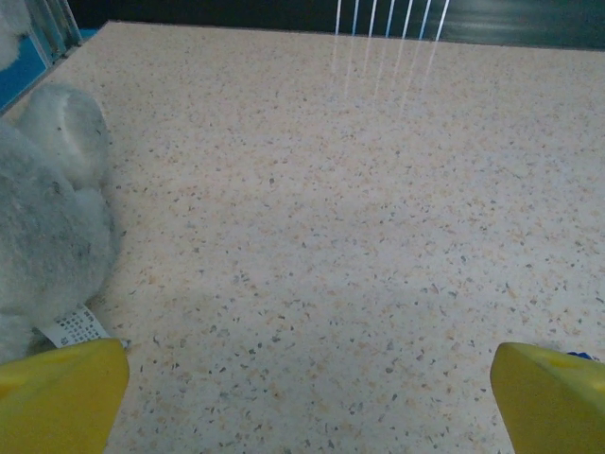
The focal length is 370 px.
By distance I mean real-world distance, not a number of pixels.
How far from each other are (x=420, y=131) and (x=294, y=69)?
139 millimetres

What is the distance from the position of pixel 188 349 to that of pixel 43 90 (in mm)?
151

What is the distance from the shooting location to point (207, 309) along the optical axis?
182 mm

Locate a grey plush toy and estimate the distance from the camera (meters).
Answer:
(43, 237), 0.132 meters

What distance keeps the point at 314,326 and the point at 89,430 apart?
111 mm

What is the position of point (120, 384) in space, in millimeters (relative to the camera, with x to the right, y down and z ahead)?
(-46, 40, 92)

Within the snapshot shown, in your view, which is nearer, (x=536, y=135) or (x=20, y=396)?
(x=20, y=396)

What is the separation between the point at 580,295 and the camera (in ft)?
0.630

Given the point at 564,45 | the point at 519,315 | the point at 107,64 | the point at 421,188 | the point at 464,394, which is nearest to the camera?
the point at 464,394

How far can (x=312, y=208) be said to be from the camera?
0.229m

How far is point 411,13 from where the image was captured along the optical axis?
1.260 feet

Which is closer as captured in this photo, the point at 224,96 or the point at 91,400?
the point at 91,400

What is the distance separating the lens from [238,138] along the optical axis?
274 mm

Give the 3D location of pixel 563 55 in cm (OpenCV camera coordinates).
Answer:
(27.4, -17.9, 38.2)

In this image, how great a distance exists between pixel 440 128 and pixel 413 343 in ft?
0.608

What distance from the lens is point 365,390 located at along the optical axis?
15.9 centimetres

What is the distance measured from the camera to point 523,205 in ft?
0.770

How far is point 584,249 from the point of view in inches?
8.35
